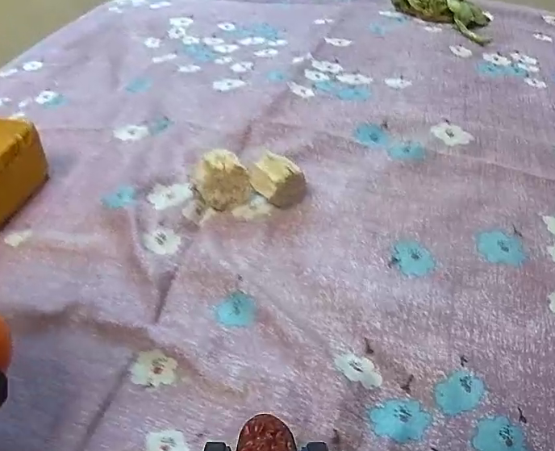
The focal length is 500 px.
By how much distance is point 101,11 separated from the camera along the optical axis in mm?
669

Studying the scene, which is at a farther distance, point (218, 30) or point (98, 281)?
point (218, 30)

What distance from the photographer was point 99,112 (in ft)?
1.283

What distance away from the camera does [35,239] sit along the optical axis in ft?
0.877

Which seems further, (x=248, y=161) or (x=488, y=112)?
(x=488, y=112)

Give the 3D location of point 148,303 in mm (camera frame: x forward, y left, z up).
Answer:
(218, 59, -35)

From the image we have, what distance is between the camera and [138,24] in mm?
539

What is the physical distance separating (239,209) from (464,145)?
0.491ft

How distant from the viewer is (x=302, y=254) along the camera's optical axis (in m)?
0.233

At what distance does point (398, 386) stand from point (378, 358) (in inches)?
0.56

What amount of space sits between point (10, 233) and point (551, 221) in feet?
1.038

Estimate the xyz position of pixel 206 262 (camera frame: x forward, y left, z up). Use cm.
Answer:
(23.5, 3.4, -1.7)

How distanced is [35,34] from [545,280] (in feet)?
5.673

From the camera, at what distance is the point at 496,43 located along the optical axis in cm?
45.5

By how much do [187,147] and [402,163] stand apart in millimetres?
135

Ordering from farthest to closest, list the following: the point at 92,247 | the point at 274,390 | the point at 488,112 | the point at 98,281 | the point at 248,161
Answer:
the point at 488,112
the point at 248,161
the point at 92,247
the point at 98,281
the point at 274,390

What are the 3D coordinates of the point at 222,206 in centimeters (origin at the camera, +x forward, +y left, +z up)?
(26.3, 2.9, 1.1)

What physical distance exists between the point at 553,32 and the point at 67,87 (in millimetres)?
542

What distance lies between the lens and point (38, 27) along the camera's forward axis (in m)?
1.463

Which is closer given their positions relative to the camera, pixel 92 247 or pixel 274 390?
pixel 274 390

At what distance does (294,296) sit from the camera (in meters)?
0.214

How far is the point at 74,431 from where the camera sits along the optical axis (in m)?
0.171

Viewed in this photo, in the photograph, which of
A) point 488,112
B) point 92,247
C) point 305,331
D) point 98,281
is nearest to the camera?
point 305,331
